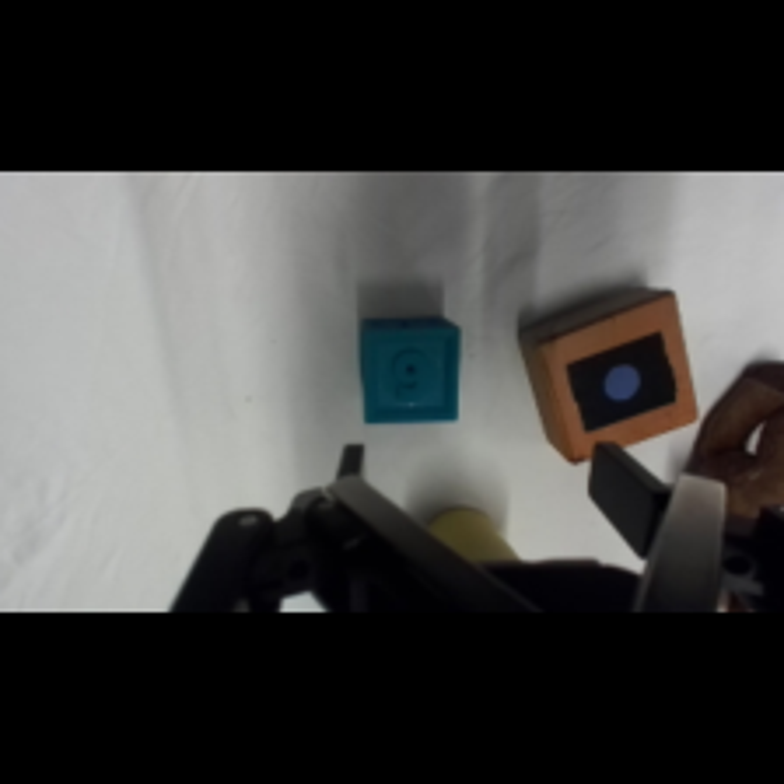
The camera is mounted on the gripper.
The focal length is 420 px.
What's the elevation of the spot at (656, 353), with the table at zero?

3.7 cm.

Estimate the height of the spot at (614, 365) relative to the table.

3.6 cm.

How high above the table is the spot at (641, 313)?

3.7 cm.

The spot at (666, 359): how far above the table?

3.6 cm.

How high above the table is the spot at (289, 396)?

0.0 cm.

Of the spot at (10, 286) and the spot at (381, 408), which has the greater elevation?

The spot at (381, 408).

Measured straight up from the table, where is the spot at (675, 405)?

3.6 cm.

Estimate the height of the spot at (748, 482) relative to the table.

4.9 cm.

